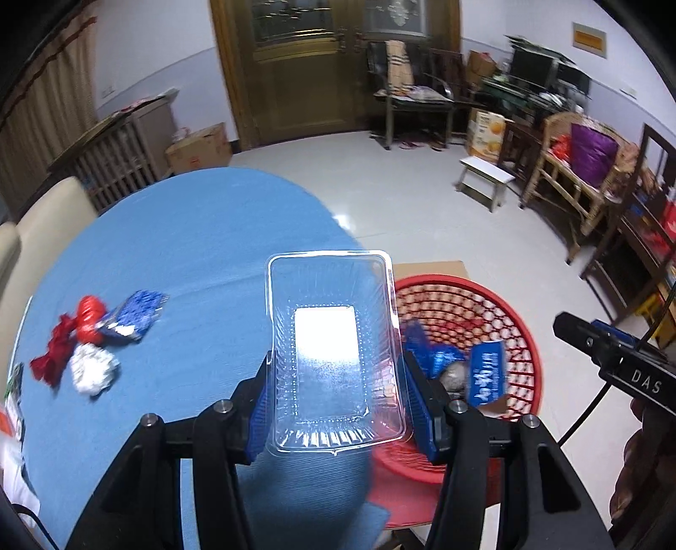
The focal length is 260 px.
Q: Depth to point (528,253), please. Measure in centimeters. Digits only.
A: 107.9
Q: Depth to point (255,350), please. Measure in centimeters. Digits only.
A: 21.5
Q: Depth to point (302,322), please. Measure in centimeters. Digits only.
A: 14.1
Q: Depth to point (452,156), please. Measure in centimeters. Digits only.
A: 179.5
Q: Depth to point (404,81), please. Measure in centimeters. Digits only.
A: 167.4
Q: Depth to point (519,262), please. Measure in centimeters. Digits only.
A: 104.8
